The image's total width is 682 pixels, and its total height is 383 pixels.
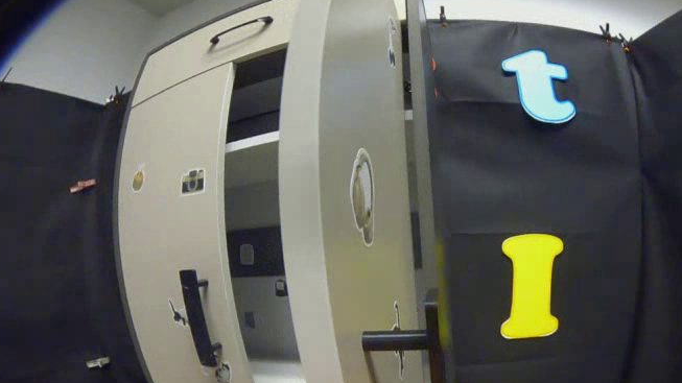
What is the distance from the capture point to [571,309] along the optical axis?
0.570m

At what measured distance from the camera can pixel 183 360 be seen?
1.319 feet

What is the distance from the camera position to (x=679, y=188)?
47.2 centimetres

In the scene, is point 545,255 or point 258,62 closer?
point 258,62

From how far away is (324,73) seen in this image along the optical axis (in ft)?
0.399

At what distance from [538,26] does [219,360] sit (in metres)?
1.067

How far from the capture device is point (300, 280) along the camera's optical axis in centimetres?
10.8

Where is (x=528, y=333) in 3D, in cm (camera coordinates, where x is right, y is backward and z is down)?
(40.7, -58.6, 34.9)

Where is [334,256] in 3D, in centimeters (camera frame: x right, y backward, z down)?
(-0.3, -11.7, 2.6)

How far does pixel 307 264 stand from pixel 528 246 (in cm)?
66.2

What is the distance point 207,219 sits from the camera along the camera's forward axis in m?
0.404

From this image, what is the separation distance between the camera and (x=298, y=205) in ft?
0.368

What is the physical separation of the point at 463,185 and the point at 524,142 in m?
0.186

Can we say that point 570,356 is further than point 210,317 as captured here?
Yes

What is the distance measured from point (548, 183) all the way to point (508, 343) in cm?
42.8

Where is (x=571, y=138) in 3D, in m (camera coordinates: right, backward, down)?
(0.511, -0.634, -0.170)

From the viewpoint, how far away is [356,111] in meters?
0.165

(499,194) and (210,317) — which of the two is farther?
(499,194)

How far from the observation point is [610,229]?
575mm

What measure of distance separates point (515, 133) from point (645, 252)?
0.467 metres

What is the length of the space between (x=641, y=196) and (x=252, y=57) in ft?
2.849
